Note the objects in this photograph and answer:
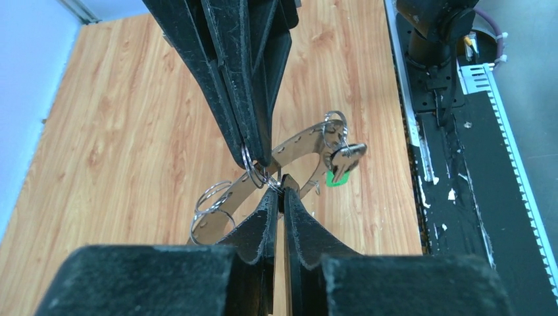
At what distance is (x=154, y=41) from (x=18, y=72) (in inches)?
10.94

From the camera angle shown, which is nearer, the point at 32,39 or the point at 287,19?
the point at 287,19

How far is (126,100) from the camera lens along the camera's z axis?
57.1cm

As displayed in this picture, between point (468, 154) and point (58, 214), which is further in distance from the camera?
point (58, 214)

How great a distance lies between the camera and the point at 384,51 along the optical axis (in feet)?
1.569

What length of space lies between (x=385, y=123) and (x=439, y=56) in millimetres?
121

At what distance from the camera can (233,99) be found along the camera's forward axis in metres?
0.114

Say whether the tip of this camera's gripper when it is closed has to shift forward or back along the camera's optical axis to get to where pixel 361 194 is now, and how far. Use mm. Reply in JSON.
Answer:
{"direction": "forward", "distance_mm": 251}

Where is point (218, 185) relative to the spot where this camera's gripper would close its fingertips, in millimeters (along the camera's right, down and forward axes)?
(-103, 21, 299)

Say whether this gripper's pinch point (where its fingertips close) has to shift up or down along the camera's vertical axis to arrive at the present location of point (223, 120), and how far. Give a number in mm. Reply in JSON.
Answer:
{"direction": "up", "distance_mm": 35}

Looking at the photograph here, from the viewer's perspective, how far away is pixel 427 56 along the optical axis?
418 mm

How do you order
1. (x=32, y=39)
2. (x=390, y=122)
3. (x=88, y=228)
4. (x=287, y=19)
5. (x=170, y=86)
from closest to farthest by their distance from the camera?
(x=287, y=19), (x=390, y=122), (x=88, y=228), (x=170, y=86), (x=32, y=39)

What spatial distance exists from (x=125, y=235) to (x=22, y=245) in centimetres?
21.0

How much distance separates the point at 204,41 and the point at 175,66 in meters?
0.521

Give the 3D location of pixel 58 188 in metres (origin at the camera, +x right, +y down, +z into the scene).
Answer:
(-0.422, 0.052, 0.526)

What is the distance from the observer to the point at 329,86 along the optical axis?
1.563ft

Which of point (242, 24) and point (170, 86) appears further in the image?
point (170, 86)

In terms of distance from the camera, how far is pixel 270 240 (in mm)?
85

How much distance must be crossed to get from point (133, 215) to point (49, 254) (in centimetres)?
16.4

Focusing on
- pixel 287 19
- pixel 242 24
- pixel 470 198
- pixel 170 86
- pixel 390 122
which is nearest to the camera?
pixel 242 24

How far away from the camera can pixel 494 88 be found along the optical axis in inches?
16.22

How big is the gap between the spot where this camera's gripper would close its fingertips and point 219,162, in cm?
33.7

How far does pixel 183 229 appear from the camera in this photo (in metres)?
0.440

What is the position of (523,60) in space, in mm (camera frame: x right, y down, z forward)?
(357, -150, 419)

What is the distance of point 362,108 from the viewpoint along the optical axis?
0.448 m

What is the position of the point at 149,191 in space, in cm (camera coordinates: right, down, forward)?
(-22.9, 5.3, 47.9)

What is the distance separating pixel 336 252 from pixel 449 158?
38.8cm
